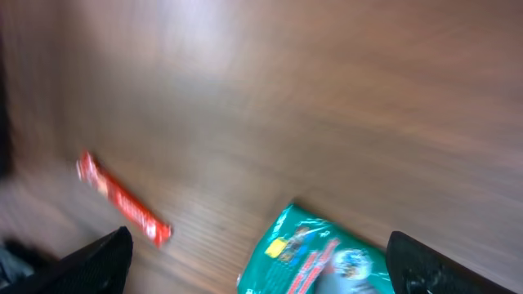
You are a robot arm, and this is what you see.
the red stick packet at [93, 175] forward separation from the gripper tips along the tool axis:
23.4 centimetres.
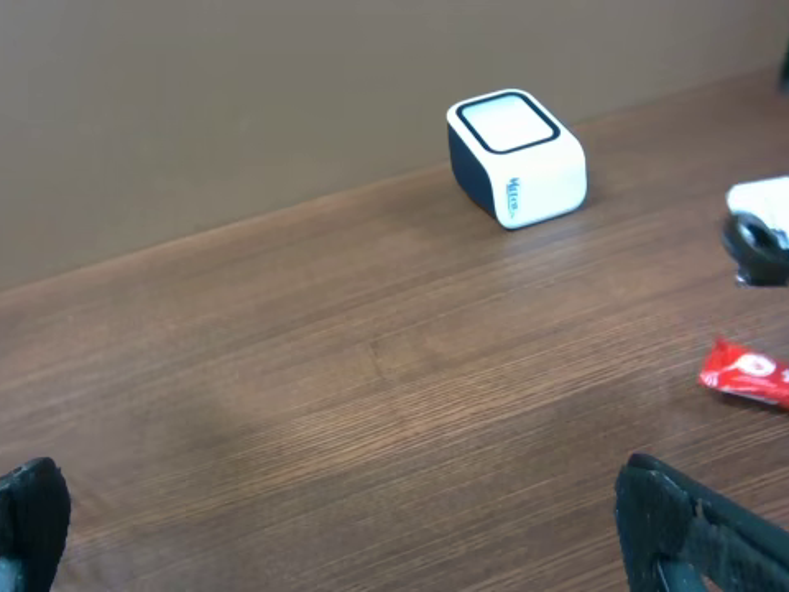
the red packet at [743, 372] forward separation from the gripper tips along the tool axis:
16.3 centimetres.
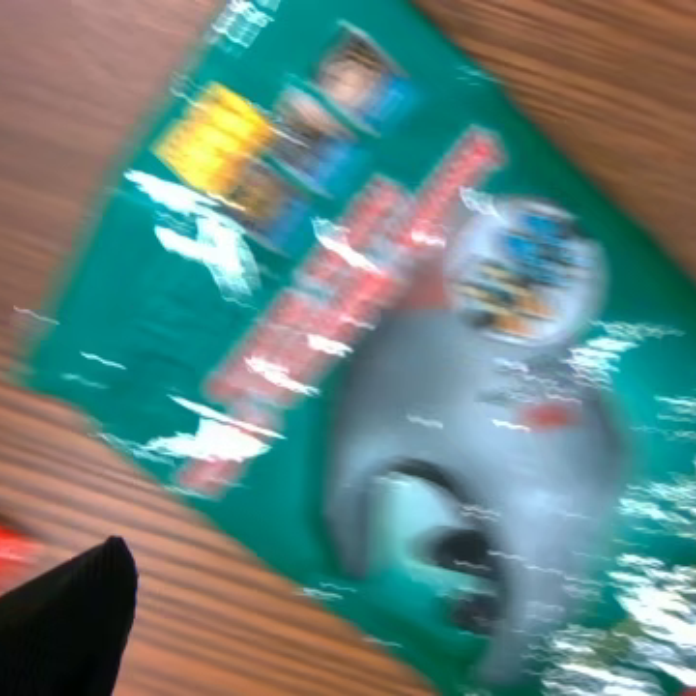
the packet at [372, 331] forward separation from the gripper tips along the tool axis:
7.9 centimetres.
